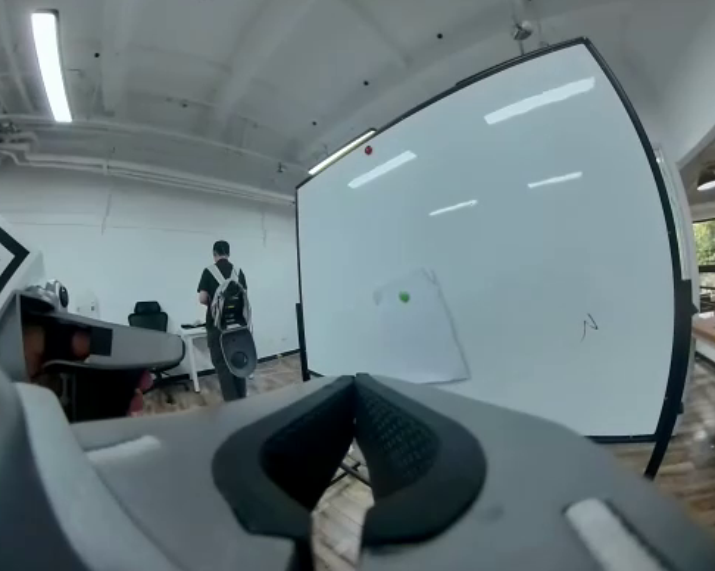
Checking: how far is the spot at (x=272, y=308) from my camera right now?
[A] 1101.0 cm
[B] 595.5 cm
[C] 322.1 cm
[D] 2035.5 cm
C
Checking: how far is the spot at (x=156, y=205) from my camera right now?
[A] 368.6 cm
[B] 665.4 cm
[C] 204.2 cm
C
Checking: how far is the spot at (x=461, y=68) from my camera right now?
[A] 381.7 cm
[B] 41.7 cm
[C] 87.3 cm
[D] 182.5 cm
D
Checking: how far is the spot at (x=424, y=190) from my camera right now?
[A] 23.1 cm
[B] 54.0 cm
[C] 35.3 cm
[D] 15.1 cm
B
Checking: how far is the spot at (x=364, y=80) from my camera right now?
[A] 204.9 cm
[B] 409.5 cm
A
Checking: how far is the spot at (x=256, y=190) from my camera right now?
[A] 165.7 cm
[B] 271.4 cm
B
